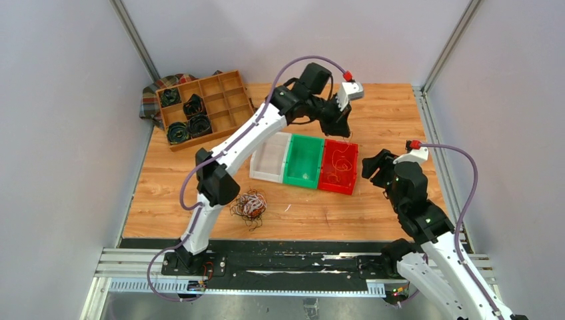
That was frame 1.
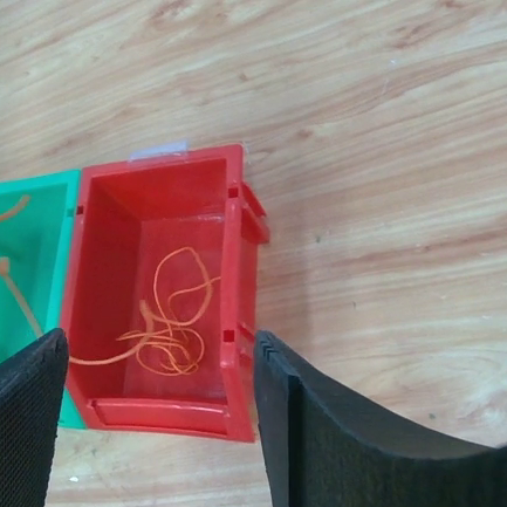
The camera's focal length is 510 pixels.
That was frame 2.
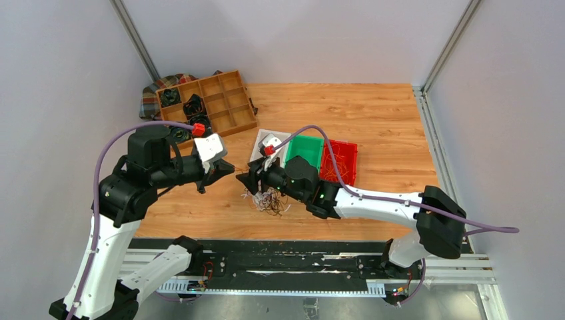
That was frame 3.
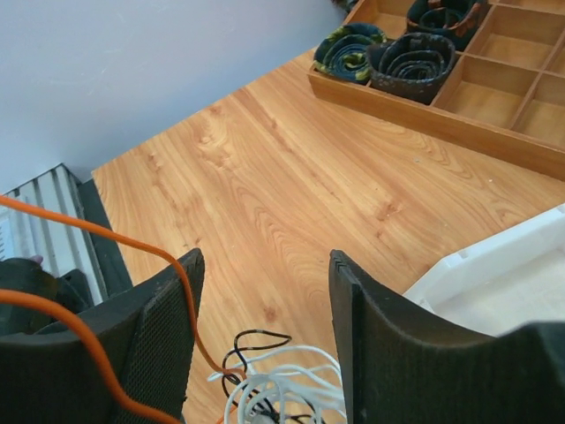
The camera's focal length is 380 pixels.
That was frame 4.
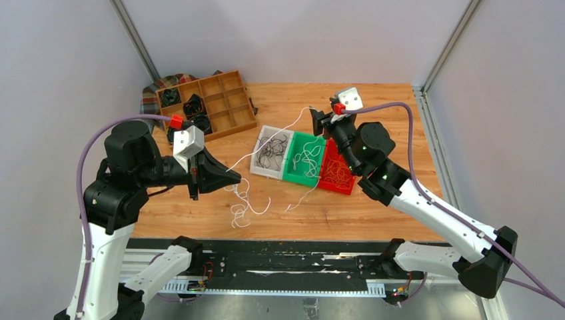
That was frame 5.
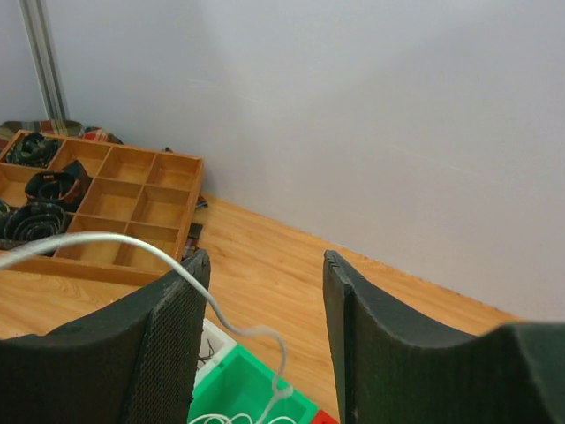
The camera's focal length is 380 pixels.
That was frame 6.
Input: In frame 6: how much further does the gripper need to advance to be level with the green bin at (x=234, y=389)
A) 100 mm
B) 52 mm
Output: B) 52 mm
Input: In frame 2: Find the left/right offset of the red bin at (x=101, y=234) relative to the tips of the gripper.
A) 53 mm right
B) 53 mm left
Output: B) 53 mm left
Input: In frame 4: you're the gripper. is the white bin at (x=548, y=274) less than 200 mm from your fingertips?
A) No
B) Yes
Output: A) No
